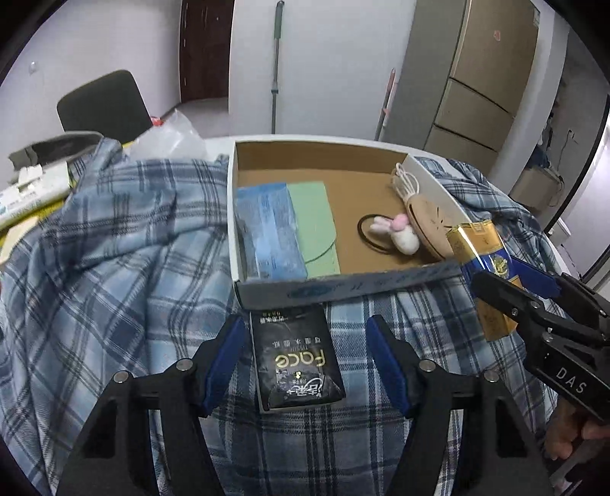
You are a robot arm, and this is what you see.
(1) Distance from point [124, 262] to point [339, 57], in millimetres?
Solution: 1339 mm
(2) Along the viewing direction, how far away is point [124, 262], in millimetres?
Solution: 147 mm
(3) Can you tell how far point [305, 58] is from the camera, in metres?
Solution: 0.887 m
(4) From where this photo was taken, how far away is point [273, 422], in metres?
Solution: 0.115 m
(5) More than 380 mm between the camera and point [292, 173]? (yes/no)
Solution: no
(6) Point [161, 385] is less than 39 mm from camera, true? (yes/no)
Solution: no
